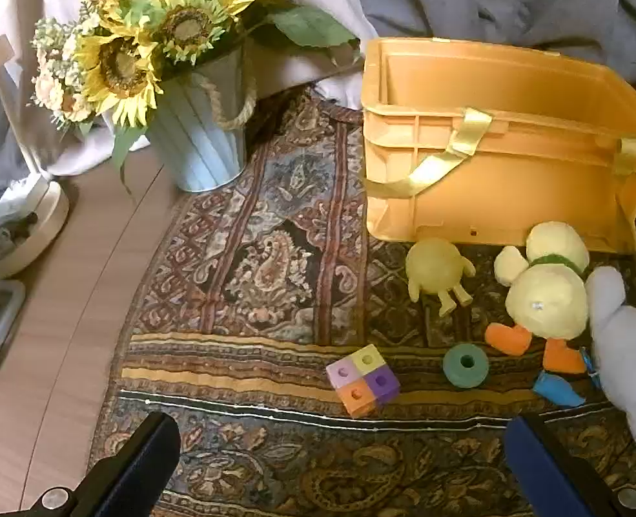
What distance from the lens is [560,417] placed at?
202mm

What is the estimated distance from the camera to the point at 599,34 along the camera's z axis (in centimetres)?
31.7

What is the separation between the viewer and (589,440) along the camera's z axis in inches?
7.35

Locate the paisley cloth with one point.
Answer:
(282, 510)

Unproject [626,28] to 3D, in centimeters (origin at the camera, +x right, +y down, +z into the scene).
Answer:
(34.9, -28.5, 29.6)

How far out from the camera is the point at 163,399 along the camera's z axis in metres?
0.257

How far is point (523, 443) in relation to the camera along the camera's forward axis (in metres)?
0.084

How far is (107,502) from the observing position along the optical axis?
6.2 centimetres

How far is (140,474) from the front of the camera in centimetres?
7.6

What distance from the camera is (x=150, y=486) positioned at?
3.12 inches
